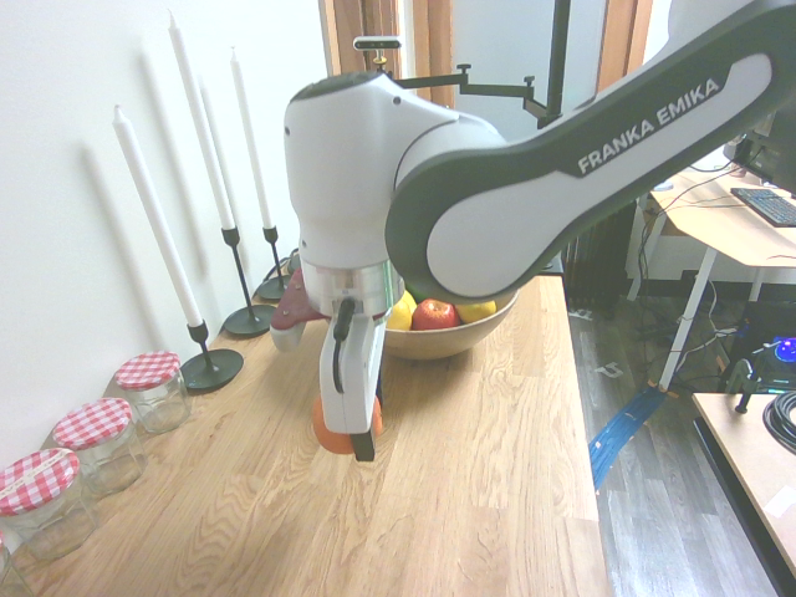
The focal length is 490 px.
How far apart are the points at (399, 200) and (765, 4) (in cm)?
21.6
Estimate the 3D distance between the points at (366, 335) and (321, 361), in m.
0.042
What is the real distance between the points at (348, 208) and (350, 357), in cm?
11.1
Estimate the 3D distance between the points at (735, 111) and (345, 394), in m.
0.307
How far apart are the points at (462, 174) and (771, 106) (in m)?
0.178
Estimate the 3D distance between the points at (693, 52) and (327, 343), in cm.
29.3
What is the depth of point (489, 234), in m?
0.275
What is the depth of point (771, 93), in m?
0.270
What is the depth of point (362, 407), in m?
0.384
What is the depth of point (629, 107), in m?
0.263
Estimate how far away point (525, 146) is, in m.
0.279
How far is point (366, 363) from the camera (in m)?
0.382
